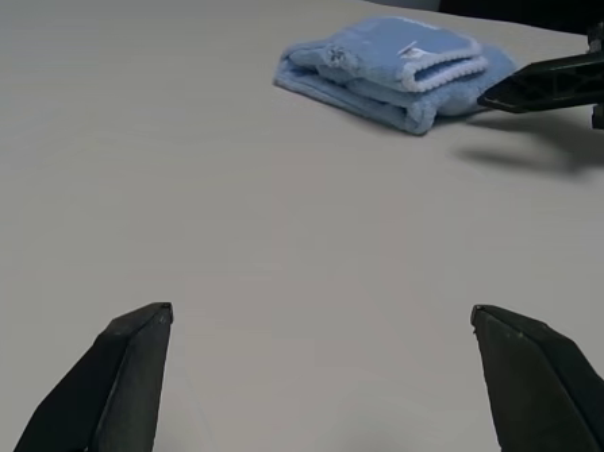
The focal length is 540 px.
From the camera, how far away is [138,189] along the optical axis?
1.089 ft

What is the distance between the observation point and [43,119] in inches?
16.44

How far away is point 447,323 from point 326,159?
169 millimetres

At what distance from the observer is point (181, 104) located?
45.5cm

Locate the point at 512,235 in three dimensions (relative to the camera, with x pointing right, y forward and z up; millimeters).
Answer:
(120, 311, -6)

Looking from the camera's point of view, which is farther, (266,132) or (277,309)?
(266,132)

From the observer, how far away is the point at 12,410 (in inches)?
7.45

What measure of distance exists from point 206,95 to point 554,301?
33.5cm

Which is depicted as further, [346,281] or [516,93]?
[516,93]

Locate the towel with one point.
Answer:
(399, 64)

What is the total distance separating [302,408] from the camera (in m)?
0.200

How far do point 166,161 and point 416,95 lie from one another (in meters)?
0.194

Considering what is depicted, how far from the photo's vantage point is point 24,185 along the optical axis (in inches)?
12.98

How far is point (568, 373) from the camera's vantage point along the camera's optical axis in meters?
0.088

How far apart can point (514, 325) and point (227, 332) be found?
149 millimetres

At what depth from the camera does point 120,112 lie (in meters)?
0.435

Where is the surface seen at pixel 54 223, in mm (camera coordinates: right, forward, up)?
(-141, 297, 2)

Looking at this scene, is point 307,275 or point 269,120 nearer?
point 307,275
